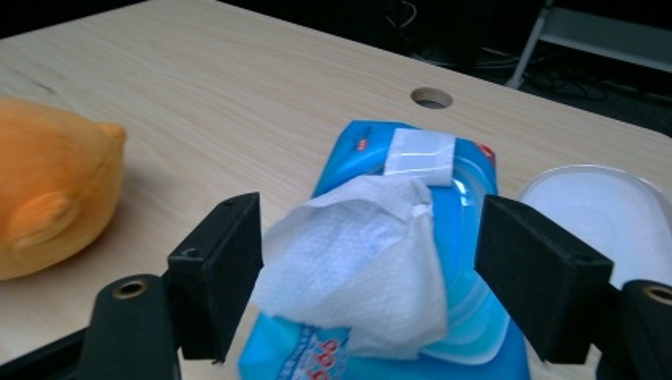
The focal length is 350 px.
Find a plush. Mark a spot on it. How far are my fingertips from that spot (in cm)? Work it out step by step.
Where the fingertips would meet: at (362, 210), depth ≈ 11.2 cm
Plush: at (62, 149), depth ≈ 19.6 cm
Forward = object depth - fingertip depth = 19.6 - 11.2 = 8.4 cm
Right of the fingertips ≈ -16.6 cm
Down from the fingertips ≈ -3.0 cm
Straight-line distance = √(forward² + right² + down²) = √(8.4² + (-16.6)² + (-3.0)²) = 18.8 cm
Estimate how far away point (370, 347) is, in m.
0.134
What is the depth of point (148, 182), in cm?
29.3
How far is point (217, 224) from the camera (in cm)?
8.0
